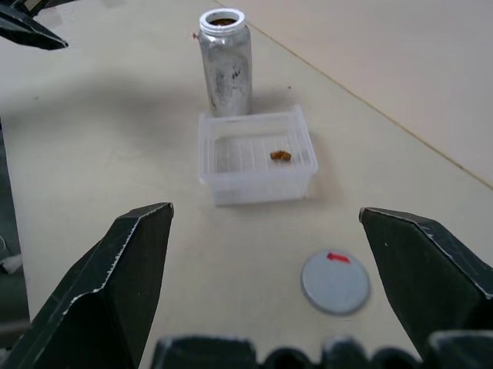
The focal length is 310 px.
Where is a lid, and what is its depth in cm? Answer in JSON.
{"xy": [334, 278], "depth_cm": 23.2}
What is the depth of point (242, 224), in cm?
27.0
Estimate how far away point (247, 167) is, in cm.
30.8
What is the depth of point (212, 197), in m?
0.287
